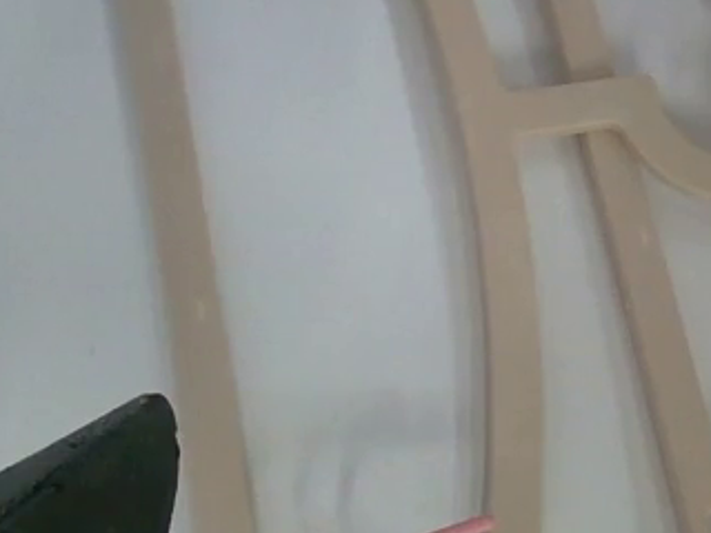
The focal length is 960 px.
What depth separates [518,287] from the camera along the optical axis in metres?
0.303

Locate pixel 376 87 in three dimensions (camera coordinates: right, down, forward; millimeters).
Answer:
(8, -60, 326)

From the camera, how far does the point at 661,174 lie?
313 millimetres

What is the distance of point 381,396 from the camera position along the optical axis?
294mm

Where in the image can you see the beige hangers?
(587, 103)

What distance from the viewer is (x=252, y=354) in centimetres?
29.6

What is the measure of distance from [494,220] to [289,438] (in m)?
0.094

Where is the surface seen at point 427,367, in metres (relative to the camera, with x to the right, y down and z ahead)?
(0.023, 0.032, 0.298)

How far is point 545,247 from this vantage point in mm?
314

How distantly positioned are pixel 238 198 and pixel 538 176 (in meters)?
0.100

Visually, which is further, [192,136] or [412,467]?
[192,136]

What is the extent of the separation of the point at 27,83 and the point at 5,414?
0.346ft

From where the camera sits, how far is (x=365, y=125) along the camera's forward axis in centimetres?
32.1

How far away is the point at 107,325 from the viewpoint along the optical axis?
0.295m

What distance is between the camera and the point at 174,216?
305 mm

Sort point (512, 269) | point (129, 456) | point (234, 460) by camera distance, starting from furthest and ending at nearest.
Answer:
point (512, 269) > point (234, 460) > point (129, 456)

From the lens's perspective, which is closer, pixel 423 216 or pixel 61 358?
pixel 61 358

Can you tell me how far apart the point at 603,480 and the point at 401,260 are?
0.311 ft
